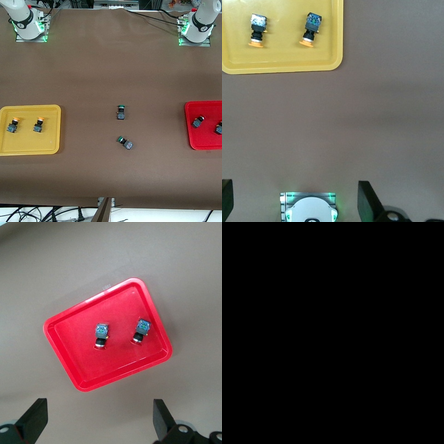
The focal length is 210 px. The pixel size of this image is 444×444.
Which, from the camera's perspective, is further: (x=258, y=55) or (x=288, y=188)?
(x=288, y=188)

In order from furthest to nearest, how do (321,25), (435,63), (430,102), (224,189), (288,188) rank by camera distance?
(288,188), (430,102), (435,63), (321,25), (224,189)

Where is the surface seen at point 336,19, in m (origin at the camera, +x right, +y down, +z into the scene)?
(0.007, -0.236, 0.547)

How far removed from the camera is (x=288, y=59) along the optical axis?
578 millimetres

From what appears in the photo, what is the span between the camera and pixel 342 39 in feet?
1.843

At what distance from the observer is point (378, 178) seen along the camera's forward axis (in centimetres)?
74.9

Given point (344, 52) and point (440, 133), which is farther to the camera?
point (440, 133)

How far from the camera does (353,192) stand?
762 millimetres

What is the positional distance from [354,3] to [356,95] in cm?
24.4

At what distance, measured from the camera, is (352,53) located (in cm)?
59.0

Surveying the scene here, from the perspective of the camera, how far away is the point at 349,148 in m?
0.696

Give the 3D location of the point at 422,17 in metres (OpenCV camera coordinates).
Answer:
(0.233, -0.246, 0.576)

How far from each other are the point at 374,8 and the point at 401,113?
0.314 m

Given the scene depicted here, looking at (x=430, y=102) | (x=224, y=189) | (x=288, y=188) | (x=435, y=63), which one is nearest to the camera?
(x=224, y=189)

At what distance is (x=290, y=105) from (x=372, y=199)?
20.61 inches

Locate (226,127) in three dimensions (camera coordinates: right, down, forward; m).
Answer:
(-0.328, 0.052, 0.626)

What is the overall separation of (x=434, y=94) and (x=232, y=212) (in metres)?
0.791

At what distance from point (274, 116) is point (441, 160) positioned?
0.570m

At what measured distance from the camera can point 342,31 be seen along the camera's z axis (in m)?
0.556

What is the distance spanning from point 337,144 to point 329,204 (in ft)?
0.793

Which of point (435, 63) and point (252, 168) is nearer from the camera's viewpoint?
point (435, 63)

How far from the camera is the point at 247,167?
2.240 feet

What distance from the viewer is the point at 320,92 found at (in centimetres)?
61.9
